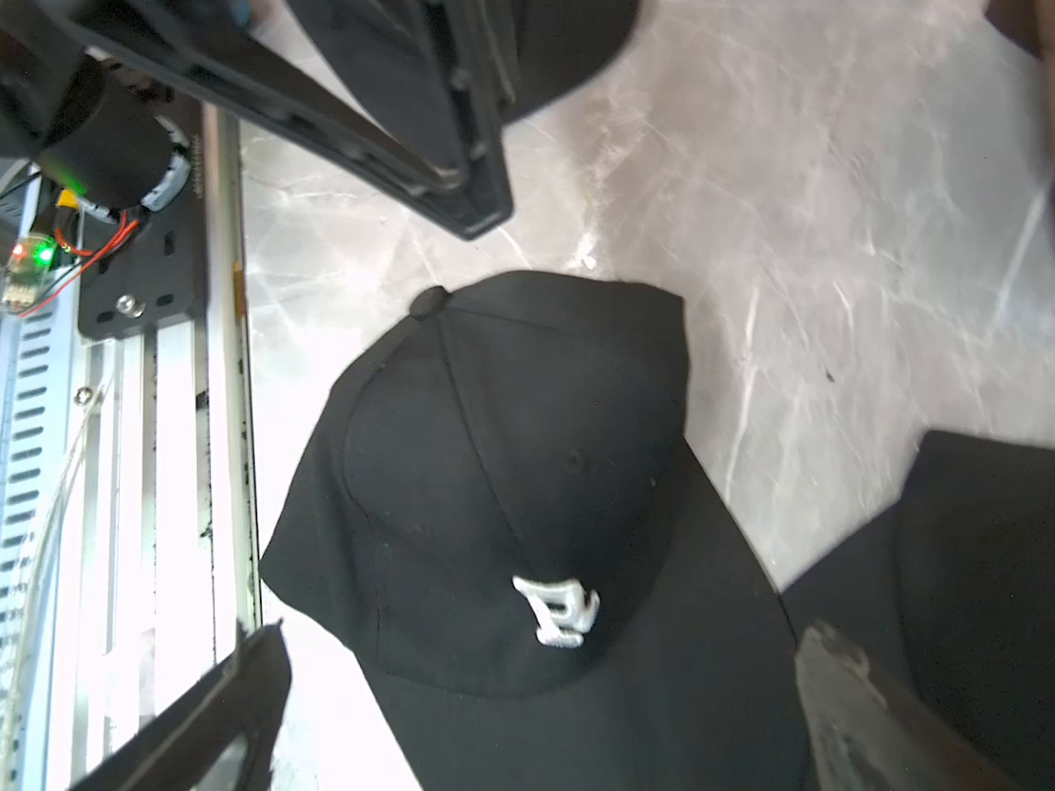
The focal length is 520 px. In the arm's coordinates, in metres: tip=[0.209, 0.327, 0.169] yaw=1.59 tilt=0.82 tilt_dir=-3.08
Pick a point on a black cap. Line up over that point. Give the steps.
Black cap: at (509, 540)
Where the gripper would land: (559, 615)
Offset right in the image ~ -0.016 m
Offset up in the image ~ 0.021 m
Image right, in the arm's axes = (cos(yaw), sin(yaw)) = (cos(1.59), sin(1.59)) = (-0.019, 1.000)
Image up, in the arm's axes = (-sin(yaw), cos(yaw)) = (-1.000, -0.019)
Move = offset right * image right + offset up * image up = -0.016 * (-0.019, 1.000) + 0.021 * (-1.000, -0.019) = (-0.021, -0.016) m
Goal = tip + move = (0.209, 0.327) + (-0.021, -0.016) = (0.188, 0.311) m
Distance to move = sqrt((-0.021)**2 + (-0.016)**2) = 0.026 m
Already lined up (within 0.02 m)? 0.026 >= 0.02, so no
